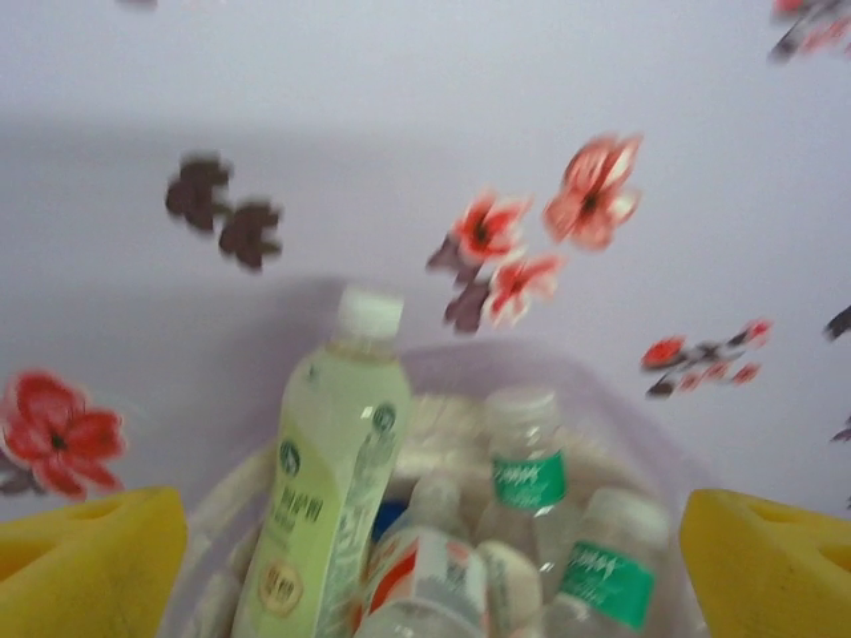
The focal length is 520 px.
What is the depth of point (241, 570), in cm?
27.9
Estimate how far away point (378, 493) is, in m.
0.254
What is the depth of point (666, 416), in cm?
44.7
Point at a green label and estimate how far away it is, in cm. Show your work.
Pixel: (601, 577)
Edge pixels: (597, 609), (624, 556)
Size in pixels = √((624 − 597)² + (609 − 556)²) = 59 px
True size ≈ 2.7 cm
Depth = focal length × true size ÷ size in pixels = 520 × 2.7 ÷ 59 = 23.8 cm
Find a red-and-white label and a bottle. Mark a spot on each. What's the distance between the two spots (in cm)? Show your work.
Red-and-white label: pixel (427, 568), depth ≈ 25.4 cm
Bottle: pixel (347, 395), depth ≈ 23.1 cm
Gap in the image plane ≈ 9.5 cm
Depth gap = 25.4 − 23.1 = 2.3 cm
Straight-line distance = √(gap in the image plane² + depth gap²) = √(9.5² + 2.3²) = 9.8 cm
